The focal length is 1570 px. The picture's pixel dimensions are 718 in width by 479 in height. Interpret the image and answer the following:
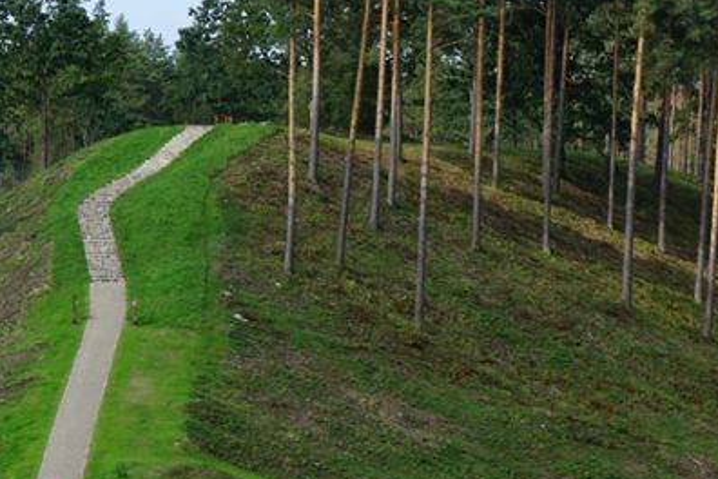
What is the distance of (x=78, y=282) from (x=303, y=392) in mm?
16093

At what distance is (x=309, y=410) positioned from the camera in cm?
6133

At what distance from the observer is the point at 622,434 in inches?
2680

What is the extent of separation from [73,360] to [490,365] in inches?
765

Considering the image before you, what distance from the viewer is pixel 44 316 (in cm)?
6964

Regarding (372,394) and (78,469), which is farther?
(372,394)

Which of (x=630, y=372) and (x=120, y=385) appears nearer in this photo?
(x=120, y=385)

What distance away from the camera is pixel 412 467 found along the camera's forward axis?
5897 cm

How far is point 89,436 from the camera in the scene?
5486 centimetres

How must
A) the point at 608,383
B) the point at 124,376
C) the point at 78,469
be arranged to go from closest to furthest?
1. the point at 78,469
2. the point at 124,376
3. the point at 608,383

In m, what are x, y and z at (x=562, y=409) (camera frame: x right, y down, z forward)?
(8.97, 7.46, 69.22)

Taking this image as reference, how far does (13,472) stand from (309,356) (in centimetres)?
1781

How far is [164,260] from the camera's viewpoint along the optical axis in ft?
248

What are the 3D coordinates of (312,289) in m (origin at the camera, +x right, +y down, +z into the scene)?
(-2.18, 2.34, 73.70)

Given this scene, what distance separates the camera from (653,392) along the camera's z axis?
241 ft

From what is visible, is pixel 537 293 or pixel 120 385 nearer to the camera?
pixel 120 385

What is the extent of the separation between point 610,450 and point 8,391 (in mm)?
24952

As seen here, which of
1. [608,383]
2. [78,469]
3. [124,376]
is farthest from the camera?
[608,383]

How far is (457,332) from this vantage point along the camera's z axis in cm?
7362

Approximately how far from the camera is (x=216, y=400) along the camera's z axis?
59.7 meters

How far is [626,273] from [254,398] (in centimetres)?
2599

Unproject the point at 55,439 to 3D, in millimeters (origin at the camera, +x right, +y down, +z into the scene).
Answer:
(-10584, 6982, 54464)

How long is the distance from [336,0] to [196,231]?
1347cm
